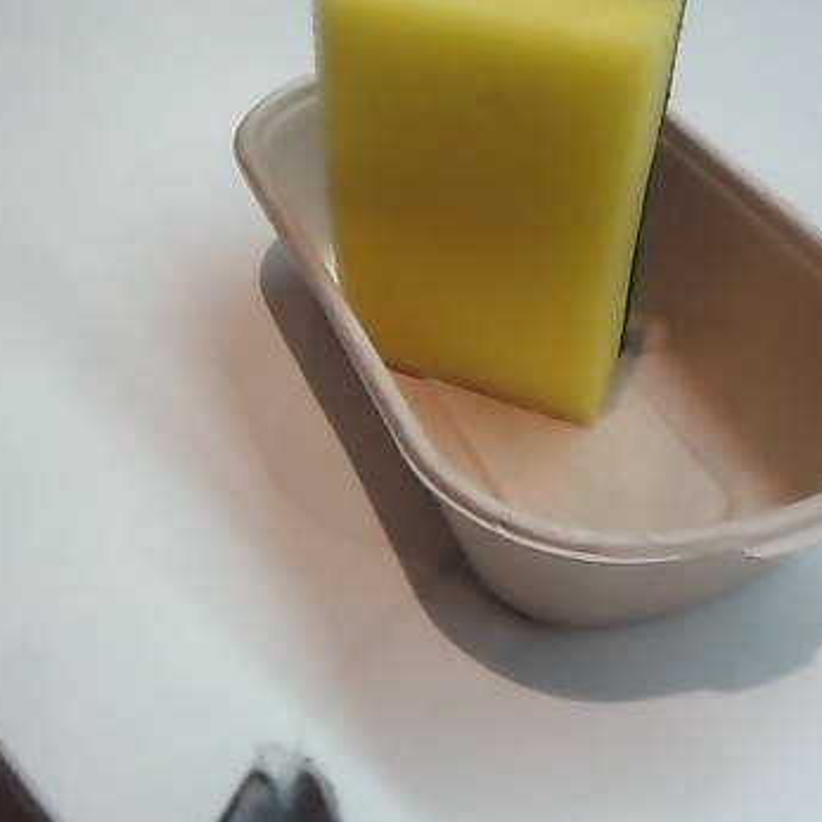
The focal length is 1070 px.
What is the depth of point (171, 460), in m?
0.26
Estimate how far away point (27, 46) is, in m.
0.43
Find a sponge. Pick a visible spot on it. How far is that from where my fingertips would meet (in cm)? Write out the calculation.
Where the fingertips would meet: at (275, 792), depth ≈ 9.6 cm
Sponge: at (491, 79), depth ≈ 21.0 cm
Forward = object depth − fingertip depth = 21.0 − 9.6 = 11.4 cm
Right of the fingertips ≈ 3.1 cm
Down from the fingertips ≈ -9.4 cm
Straight-line distance = √(forward² + right² + down²) = √(11.4² + 3.1² + (-9.4)²) = 15.1 cm
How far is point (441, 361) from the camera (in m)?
0.27
